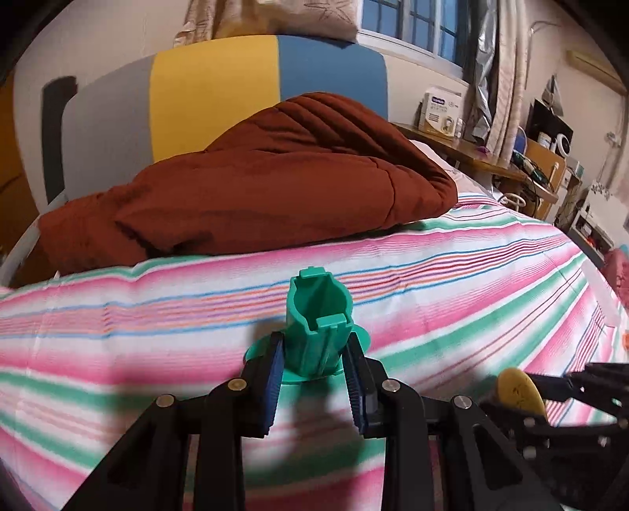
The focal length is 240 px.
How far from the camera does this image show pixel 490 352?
14.8cm

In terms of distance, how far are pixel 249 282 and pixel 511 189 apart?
4.509ft

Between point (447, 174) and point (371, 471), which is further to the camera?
point (447, 174)

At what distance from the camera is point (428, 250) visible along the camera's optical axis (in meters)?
0.231

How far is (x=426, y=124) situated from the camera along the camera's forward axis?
80.9 cm

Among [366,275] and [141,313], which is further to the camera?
[366,275]

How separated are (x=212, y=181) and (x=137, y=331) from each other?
15.2 centimetres

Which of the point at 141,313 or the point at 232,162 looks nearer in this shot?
the point at 141,313

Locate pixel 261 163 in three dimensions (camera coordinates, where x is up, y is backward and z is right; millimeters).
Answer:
(114, -225, -52)

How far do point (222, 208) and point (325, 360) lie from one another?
149mm

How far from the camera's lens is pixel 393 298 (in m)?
0.182

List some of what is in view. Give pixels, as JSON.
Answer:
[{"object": "green plastic flanged holder", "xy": [319, 322]}]

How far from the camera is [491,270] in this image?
22.1cm

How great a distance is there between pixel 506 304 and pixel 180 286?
303mm

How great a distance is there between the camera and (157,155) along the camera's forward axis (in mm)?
523

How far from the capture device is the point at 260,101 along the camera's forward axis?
539 mm

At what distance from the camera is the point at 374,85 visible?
1.977 feet

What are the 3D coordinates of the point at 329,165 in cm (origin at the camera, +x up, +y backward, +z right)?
(10.5, -21.6, 1.6)
